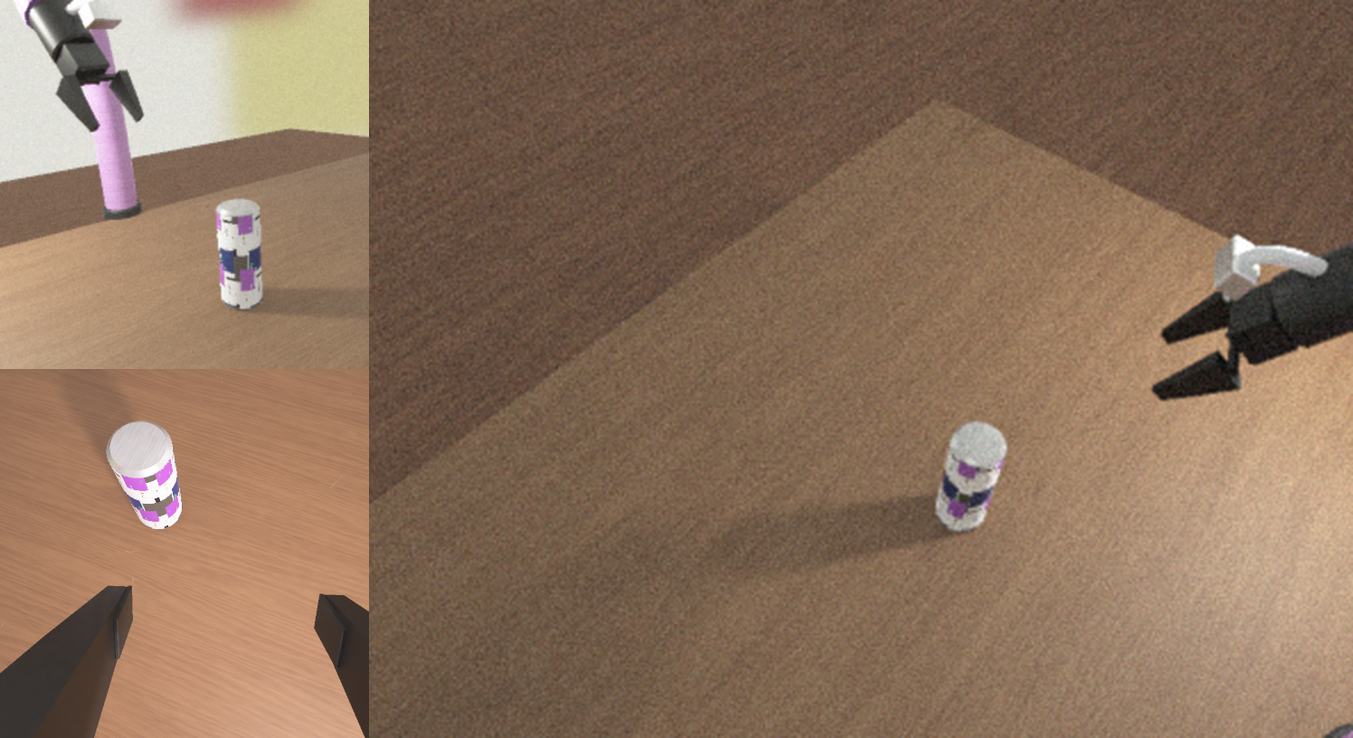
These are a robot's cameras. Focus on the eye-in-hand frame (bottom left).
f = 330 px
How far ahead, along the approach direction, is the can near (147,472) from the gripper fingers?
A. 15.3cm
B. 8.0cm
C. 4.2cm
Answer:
A
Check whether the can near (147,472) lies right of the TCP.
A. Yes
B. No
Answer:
B
